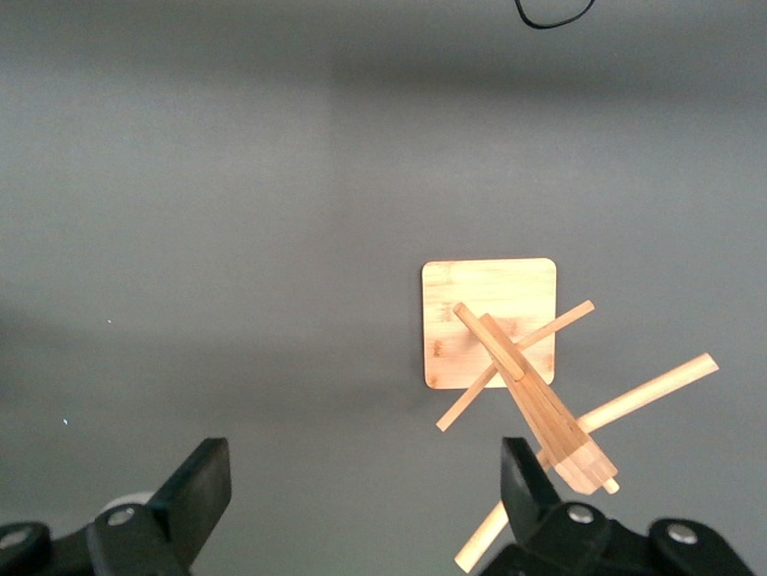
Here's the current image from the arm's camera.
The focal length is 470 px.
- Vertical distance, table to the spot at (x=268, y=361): 0 cm
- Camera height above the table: 57 cm
